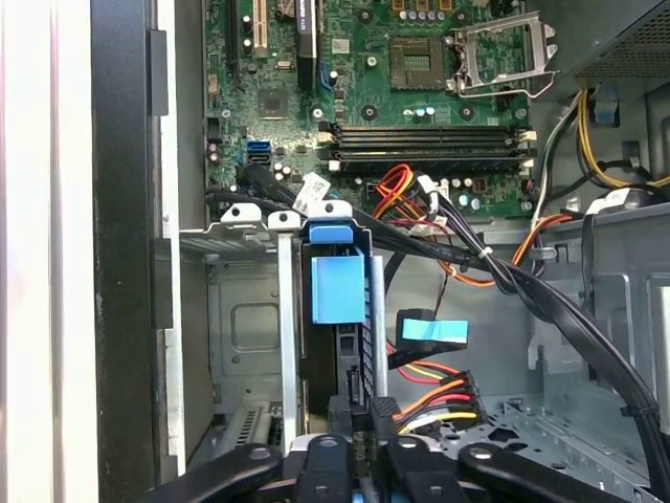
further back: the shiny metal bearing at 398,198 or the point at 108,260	Can't see any shiny metal bearing.
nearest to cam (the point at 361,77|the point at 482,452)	The point at 482,452.
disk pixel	336,289
